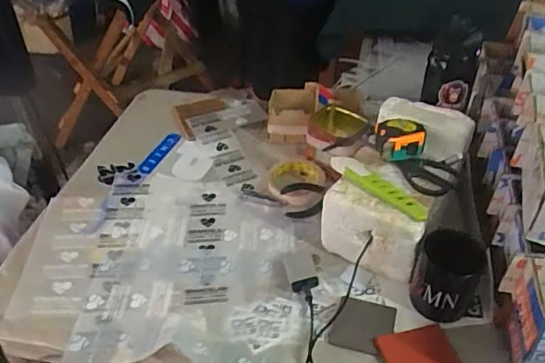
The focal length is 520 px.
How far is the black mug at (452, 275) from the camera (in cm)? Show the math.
Opposite edges: (448, 228), (448, 323)
Actual size ≈ 12.4 cm
Size in pixels = 323 − 228 = 95 px
Depth = focal length × actual size ÷ size in pixels = 520 × 12.4 ÷ 95 = 67.9 cm
